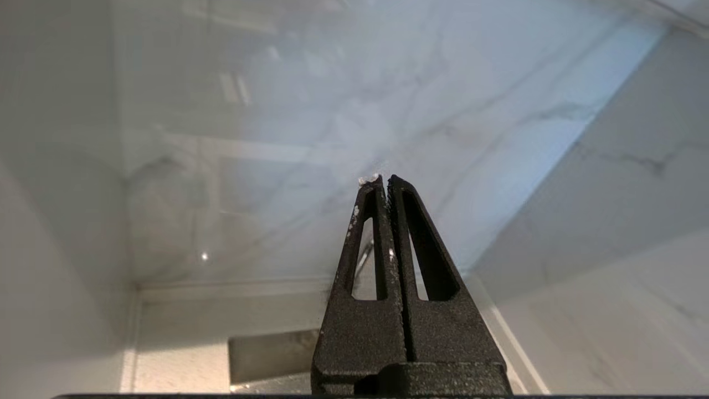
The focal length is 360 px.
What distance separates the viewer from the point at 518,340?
898 mm

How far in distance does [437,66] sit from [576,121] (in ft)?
1.21

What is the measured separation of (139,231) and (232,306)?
27.6cm

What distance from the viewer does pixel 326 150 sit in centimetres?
59.5

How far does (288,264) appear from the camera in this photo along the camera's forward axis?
790mm

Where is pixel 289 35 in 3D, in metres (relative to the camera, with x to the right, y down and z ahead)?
(-0.082, -0.213, 0.451)

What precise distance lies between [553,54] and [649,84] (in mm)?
204

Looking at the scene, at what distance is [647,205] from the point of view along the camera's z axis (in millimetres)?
633

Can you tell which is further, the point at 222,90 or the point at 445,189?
the point at 445,189

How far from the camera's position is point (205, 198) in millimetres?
595

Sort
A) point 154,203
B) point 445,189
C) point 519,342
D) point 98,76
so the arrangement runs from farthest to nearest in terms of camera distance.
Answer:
point 519,342, point 445,189, point 154,203, point 98,76

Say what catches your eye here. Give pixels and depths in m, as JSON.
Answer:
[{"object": "marble wall", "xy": [311, 139], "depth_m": 0.571}, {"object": "sink", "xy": [275, 354], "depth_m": 0.765}]

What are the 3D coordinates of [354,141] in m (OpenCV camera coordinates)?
(-0.002, -0.105, 0.596)

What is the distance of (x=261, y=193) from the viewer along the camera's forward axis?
0.62 meters

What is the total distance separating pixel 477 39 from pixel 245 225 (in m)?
0.49

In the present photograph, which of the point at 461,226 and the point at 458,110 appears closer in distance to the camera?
the point at 458,110

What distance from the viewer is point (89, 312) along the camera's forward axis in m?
0.45

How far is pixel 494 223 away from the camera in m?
0.91
